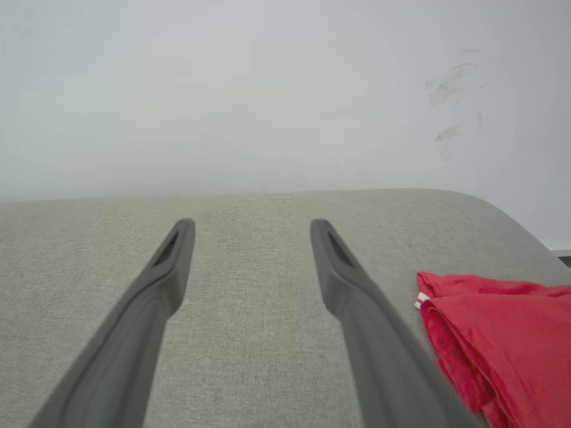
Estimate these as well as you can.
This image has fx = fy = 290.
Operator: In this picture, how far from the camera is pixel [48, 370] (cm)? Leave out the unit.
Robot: 19.8
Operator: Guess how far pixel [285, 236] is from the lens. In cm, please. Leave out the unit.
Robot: 34.0
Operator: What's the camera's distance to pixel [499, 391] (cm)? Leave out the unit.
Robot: 17.9
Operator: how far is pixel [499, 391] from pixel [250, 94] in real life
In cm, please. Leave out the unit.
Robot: 51.1
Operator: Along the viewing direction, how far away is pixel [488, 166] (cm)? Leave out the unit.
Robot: 63.4
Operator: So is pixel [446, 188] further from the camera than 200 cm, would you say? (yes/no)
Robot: no
